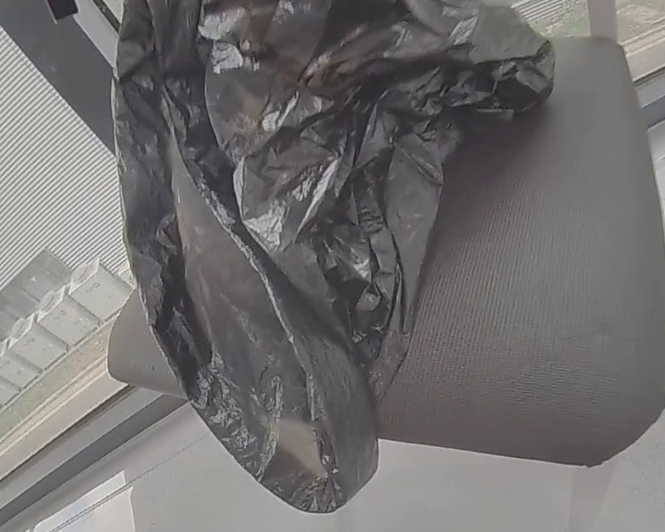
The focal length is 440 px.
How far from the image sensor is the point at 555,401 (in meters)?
0.152

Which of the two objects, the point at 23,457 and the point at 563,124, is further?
the point at 23,457

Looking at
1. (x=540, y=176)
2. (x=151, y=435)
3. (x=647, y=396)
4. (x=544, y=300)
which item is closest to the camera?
(x=647, y=396)

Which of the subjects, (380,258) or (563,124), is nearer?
(380,258)

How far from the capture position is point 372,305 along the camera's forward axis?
0.190m

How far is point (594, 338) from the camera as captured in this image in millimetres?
157

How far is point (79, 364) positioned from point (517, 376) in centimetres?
95.8

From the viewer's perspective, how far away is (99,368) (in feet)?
2.975

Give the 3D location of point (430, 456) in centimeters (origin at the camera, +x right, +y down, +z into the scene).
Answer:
(14.5, 28.0, 60.1)

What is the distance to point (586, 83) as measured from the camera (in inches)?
11.30

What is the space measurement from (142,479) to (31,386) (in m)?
0.345

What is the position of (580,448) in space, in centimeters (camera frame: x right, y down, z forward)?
(9.5, 6.8, 14.4)

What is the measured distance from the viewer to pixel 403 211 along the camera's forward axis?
20.6cm

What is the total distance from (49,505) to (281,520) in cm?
72.2

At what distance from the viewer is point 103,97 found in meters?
0.452

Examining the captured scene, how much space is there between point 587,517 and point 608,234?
0.452 meters

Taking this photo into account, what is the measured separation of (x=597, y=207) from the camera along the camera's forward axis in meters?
0.203

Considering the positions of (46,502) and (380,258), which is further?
(46,502)

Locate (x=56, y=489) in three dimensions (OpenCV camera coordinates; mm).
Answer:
(-711, 532, 924)

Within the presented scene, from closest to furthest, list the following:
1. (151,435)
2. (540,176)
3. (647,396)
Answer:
(647,396)
(540,176)
(151,435)

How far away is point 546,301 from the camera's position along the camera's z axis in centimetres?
17.7

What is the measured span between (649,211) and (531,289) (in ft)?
0.278

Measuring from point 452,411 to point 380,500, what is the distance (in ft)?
1.621
